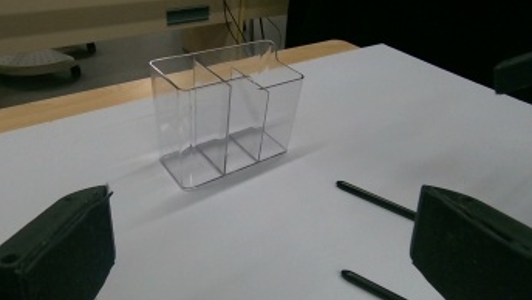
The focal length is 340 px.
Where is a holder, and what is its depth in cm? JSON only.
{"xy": [229, 121], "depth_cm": 28.5}
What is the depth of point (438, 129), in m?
0.420
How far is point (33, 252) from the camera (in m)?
0.062
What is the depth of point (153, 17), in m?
1.444
